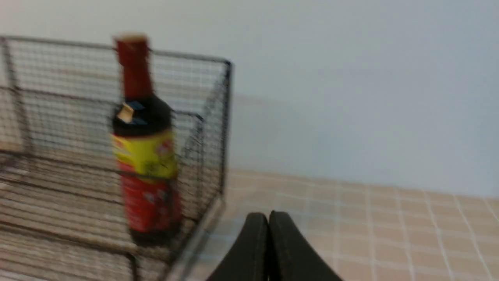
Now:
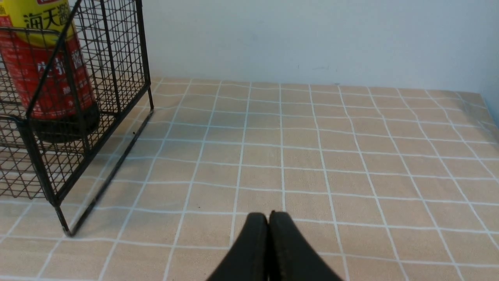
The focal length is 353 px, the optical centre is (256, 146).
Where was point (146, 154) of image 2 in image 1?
[217, 255]
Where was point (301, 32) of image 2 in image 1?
[360, 141]
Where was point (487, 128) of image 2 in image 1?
out of view
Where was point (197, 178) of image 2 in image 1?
out of view
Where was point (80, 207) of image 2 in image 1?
out of view
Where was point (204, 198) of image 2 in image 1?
out of view
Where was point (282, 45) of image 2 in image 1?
[342, 150]
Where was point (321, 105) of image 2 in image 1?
[376, 210]
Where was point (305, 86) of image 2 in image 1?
[362, 186]
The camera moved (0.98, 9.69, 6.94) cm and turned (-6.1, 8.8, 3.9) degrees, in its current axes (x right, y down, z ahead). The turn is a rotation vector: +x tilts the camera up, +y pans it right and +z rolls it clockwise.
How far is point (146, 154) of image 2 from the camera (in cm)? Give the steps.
Same point in image 1: (217, 255)
Lens distortion: small
Without the rotation = (217, 255) rotated by (6.1, -8.8, -3.9) degrees = (169, 222)
Disparity in y = 222 - 154 = 68 px
Pixels from centre = 222 - 146 = 76 px
Depth = (focal length * move down - pixels from centre * move ahead) / disparity = (353 * 9.69 - 76 * 6.94) / 68 = (3420.57 - 527.44) / 68 = 2893.13 / 68 = 42.5 cm
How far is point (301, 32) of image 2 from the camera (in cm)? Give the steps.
Same point in image 1: (360, 141)
Lens distortion: small
Without the rotation = (360, 141) rotated by (6.1, -8.8, -3.9) degrees = (302, 99)
Disparity in y = 99 - 32 = 67 px
Pixels from centre = 99 - 146 = -47 px
Depth = (focal length * move down - pixels from centre * move ahead) / disparity = (353 * 9.69 - (-47) * 6.94) / 67 = (3420.57 - (-326.18)) / 67 = 3746.75 / 67 = 55.9 cm
